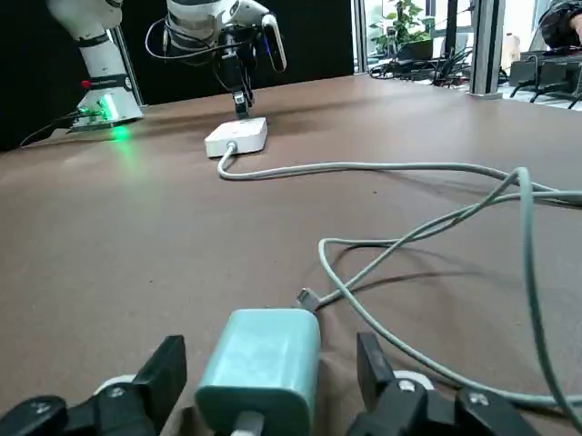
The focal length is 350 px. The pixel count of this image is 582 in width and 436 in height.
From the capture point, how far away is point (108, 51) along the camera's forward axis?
1089 mm

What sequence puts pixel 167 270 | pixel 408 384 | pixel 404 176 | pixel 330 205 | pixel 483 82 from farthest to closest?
pixel 483 82 > pixel 404 176 > pixel 330 205 > pixel 167 270 > pixel 408 384

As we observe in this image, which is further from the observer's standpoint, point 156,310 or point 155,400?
point 156,310

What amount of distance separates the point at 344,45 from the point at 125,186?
59.00 inches

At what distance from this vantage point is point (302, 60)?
1.660 m

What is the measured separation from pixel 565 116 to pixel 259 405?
1.911 ft

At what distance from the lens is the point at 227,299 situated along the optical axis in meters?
0.211

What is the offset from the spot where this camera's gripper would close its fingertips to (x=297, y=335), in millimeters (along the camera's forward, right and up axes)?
(-14, 11, 8)

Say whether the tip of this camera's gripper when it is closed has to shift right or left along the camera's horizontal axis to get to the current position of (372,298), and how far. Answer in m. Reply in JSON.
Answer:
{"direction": "right", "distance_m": 0.053}

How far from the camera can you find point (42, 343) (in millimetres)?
196

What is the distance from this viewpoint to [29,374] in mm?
175

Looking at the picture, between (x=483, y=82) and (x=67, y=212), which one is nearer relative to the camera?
(x=67, y=212)

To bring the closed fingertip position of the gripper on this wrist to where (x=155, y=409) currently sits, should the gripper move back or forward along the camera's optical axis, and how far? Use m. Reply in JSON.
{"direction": "back", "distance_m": 0.041}

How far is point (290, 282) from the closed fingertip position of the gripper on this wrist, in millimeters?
66

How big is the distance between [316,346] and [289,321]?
15mm

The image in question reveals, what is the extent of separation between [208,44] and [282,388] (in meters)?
0.782

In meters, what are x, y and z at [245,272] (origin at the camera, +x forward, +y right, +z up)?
(0.236, -0.032, -0.036)

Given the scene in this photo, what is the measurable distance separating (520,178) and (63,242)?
1.171 ft

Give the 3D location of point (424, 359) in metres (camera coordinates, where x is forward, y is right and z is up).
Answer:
(0.148, 0.056, -0.059)

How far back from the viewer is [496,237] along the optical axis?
23.3 centimetres

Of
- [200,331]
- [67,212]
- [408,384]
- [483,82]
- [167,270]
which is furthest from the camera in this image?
[483,82]

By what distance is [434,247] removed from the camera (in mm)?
233

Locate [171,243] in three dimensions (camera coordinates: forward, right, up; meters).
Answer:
(0.290, -0.100, -0.020)

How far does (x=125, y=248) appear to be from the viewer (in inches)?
11.59

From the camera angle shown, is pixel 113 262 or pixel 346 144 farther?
pixel 346 144

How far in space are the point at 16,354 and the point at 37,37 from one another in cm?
125.3

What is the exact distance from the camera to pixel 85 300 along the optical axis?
0.230 metres
